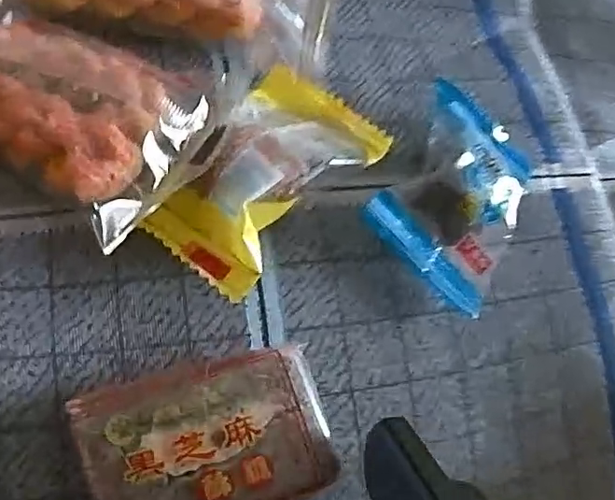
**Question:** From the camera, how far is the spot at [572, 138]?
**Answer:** around 19.2cm

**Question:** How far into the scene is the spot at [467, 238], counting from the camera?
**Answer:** around 15.1cm

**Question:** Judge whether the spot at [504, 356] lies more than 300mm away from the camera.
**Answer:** no

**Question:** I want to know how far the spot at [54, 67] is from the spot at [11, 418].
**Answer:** around 8.7cm

